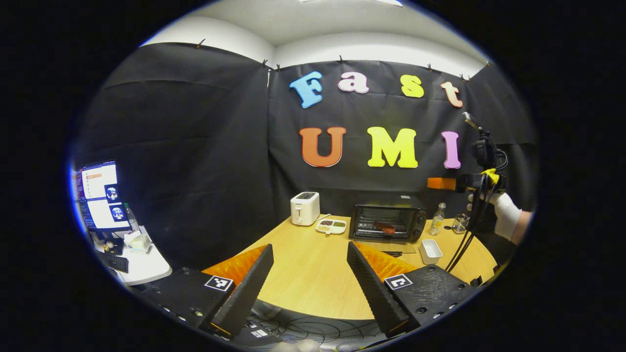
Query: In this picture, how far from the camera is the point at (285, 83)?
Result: I'd estimate 97.9 cm.
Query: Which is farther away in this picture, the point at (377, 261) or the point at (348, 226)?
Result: The point at (348, 226), it's more distant.
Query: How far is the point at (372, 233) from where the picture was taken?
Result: It's roughly 63.4 cm from the lens.
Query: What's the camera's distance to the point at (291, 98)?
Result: Its depth is about 100.8 cm.
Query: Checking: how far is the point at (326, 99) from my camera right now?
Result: Looks like 96.3 cm.
